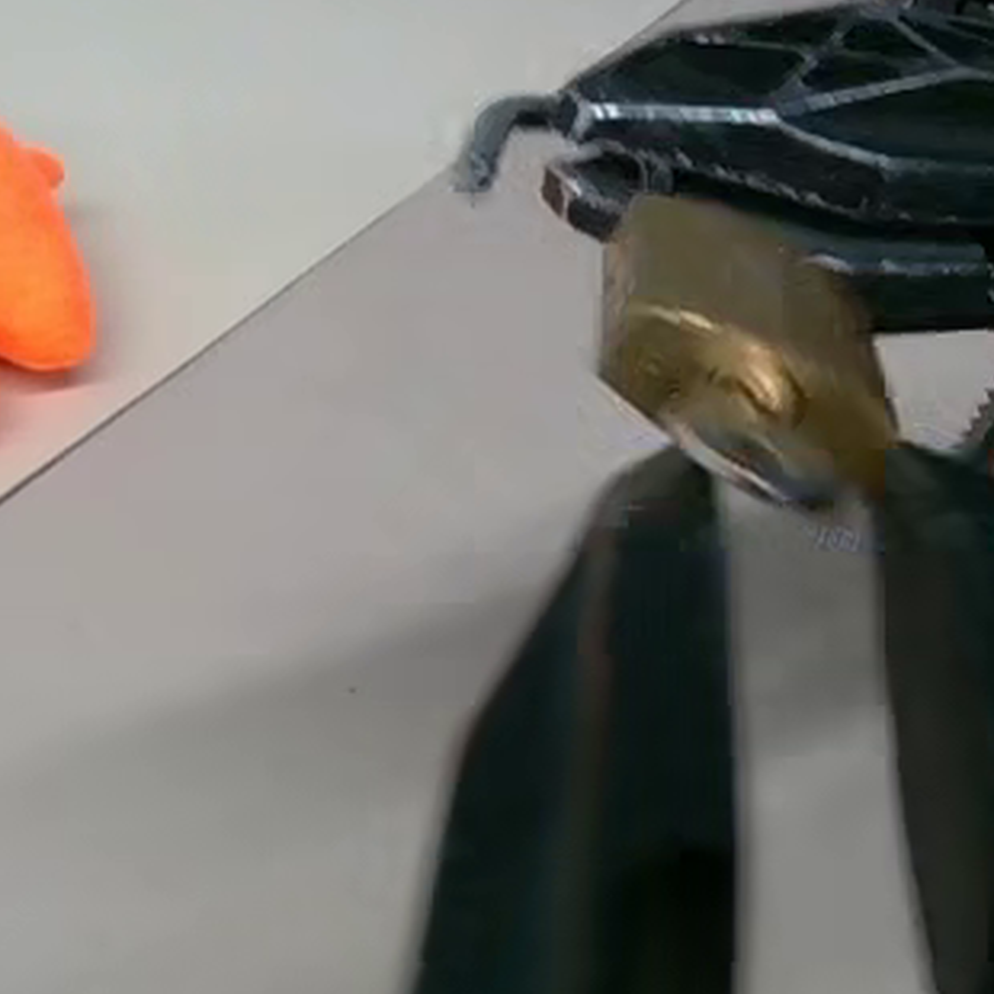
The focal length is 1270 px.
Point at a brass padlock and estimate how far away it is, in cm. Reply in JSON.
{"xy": [739, 357], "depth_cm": 8.9}
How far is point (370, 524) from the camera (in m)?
0.281
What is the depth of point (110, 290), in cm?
31.2
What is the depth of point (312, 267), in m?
0.346
